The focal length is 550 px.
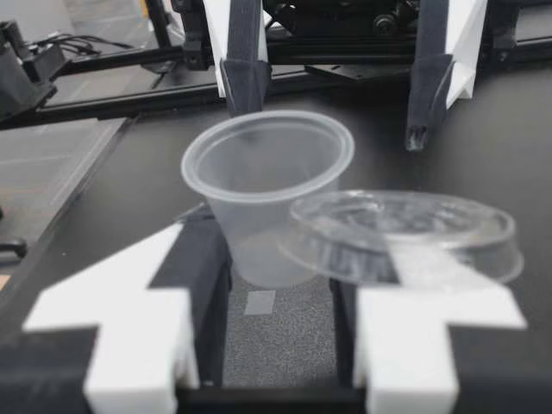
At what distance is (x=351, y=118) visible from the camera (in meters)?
0.556

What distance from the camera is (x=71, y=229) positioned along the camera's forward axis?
48.3 centimetres

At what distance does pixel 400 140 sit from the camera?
0.499 m

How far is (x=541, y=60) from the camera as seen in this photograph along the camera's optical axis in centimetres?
57.0

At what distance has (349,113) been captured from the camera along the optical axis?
56.6cm

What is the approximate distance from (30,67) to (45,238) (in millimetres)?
381

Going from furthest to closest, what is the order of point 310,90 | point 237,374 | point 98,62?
point 98,62 > point 310,90 > point 237,374

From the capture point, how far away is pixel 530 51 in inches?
22.17

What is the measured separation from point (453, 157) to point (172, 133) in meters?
0.307

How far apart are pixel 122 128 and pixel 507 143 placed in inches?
16.81

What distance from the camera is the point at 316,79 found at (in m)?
0.625

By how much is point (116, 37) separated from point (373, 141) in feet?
12.559

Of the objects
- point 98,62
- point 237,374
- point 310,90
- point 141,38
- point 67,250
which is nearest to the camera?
point 237,374

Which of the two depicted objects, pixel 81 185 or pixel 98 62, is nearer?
pixel 81 185

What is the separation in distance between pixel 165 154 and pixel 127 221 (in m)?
0.119

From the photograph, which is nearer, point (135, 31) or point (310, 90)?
point (310, 90)

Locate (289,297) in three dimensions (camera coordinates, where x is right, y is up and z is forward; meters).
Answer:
(0.010, -0.053, 0.351)

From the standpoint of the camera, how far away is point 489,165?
0.437 m

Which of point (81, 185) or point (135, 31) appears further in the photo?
point (135, 31)

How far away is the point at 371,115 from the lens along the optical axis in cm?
55.4

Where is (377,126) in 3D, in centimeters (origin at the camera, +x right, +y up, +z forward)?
(10.0, 8.5, 53.0)

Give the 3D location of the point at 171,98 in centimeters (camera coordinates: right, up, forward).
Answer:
(-12.6, 14.3, 67.5)

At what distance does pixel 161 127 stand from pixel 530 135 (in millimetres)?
386
